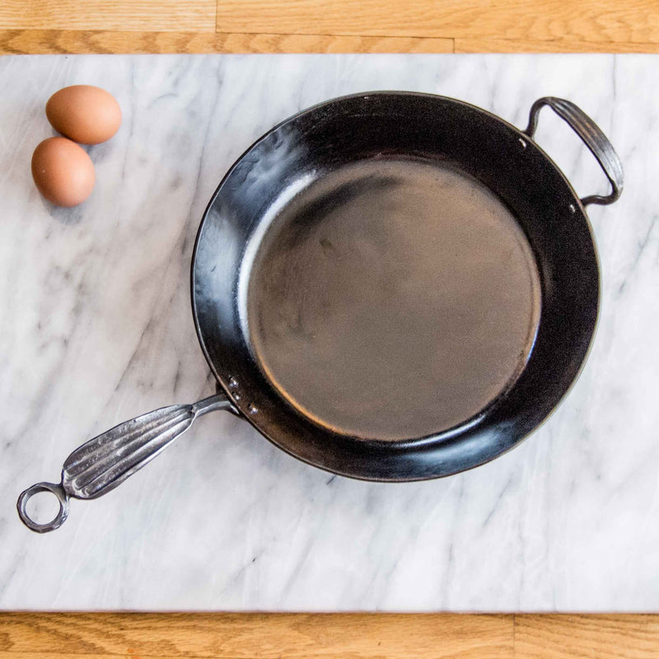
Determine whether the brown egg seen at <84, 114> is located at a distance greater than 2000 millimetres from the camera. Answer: No.
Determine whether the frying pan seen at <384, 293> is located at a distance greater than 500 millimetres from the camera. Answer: Yes.
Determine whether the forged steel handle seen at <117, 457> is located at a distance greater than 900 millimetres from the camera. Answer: No.
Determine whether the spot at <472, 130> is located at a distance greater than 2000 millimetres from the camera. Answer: No.
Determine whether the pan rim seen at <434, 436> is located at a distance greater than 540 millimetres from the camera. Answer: Yes.
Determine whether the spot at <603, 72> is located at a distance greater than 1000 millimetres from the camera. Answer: No.
